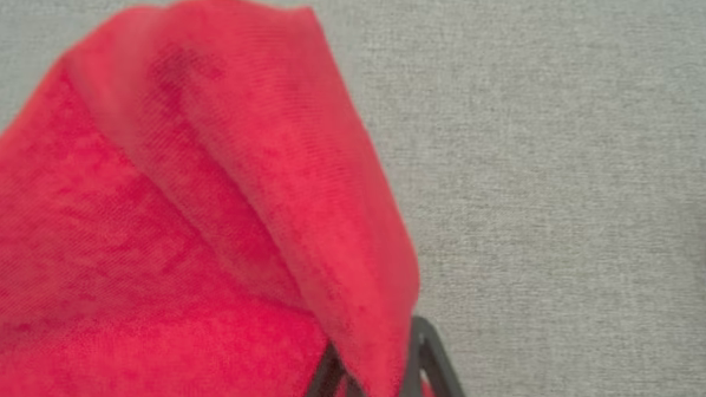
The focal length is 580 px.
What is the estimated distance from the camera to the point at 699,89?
0.26 m

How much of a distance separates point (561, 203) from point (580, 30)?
0.305 feet

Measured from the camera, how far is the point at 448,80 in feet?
0.84

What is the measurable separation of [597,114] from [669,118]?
3.1cm

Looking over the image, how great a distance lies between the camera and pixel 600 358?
20.0cm

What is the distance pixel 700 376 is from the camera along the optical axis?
0.20 meters

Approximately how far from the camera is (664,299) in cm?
21.1

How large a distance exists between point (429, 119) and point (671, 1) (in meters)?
0.14

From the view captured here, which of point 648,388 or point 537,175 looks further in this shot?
point 537,175

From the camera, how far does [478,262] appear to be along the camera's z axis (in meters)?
0.22

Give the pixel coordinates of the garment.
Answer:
[78, 337]

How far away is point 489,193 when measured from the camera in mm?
230

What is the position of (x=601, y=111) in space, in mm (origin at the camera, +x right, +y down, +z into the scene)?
(104, -36, 251)

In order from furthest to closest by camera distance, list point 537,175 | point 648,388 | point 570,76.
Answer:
1. point 570,76
2. point 537,175
3. point 648,388

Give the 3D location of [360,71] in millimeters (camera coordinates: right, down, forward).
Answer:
(3, -53, 259)

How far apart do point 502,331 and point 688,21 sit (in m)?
0.18

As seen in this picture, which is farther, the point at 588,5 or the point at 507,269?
the point at 588,5

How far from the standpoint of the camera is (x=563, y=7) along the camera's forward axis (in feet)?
0.93
